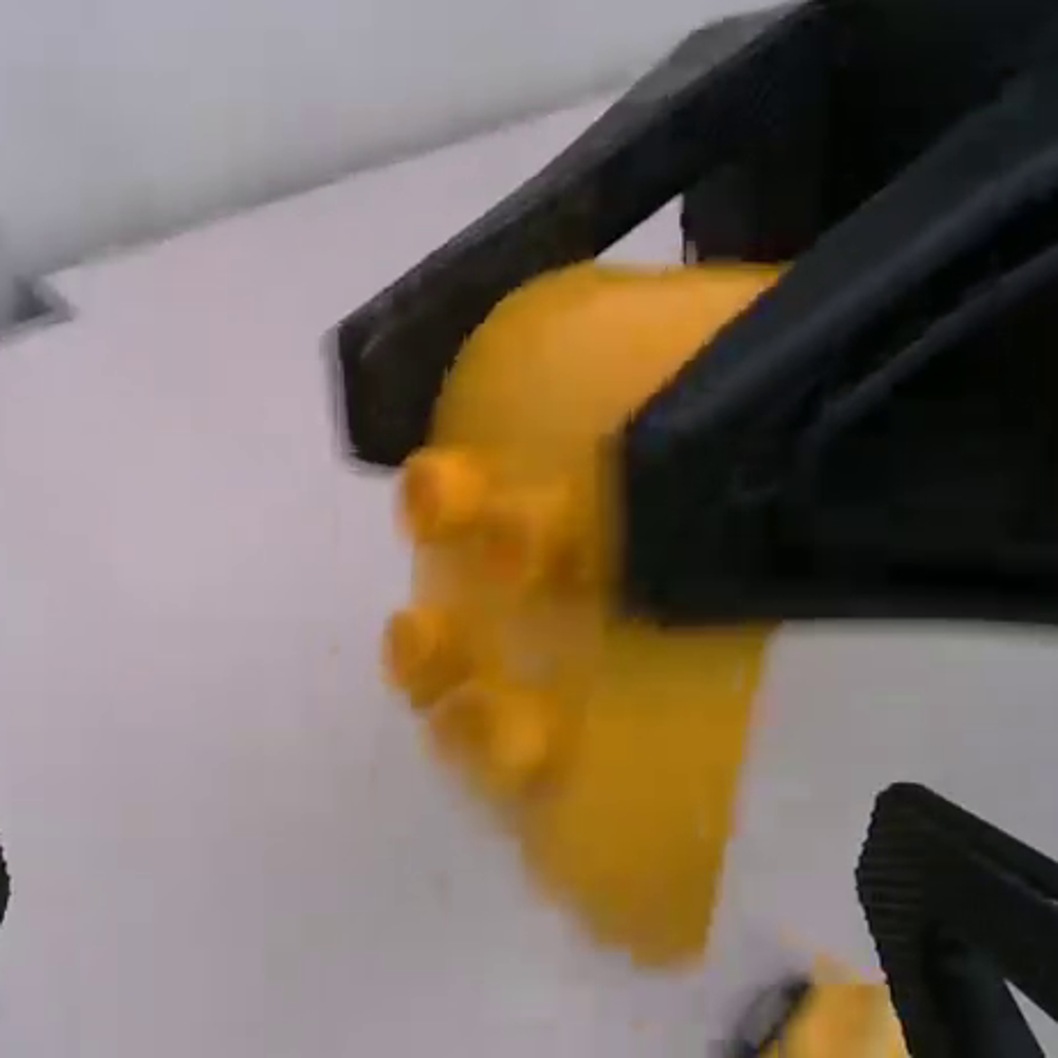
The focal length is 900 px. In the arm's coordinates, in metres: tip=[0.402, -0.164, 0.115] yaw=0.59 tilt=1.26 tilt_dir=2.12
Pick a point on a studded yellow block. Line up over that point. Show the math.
Studded yellow block: pixel (664, 740)
Where the gripper would land: (435, 841)
Offset right in the picture ≈ 0.016 m
Offset up in the picture ≈ -0.003 m
Picture right, in the arm's axes = (cos(yaw), sin(yaw)) = (cos(0.59), sin(0.59)) = (0.831, 0.556)
Picture up, in the arm's axes = (-sin(yaw), cos(yaw)) = (-0.556, 0.831)
Move = offset right × picture right + offset up × picture up = 0.016 × (0.831, 0.556) + (-0.003) × (-0.556, 0.831) = (0.015, 0.006) m
Goal = tip + move = (0.402, -0.164) + (0.015, 0.006) = (0.417, -0.158) m
Length of the move = √(0.015² + 0.006²) = 0.016 m
Lined up before moving (within 0.02 m)? 0.016 < 0.02, so yes
